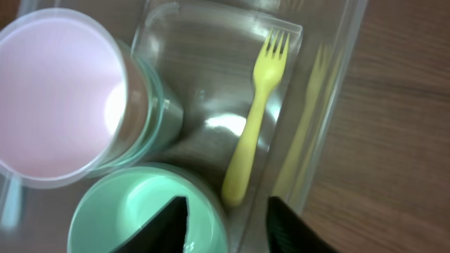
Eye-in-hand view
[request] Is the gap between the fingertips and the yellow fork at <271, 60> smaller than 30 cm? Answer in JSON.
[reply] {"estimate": true}
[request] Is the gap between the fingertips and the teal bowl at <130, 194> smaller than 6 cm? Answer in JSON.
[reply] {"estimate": false}
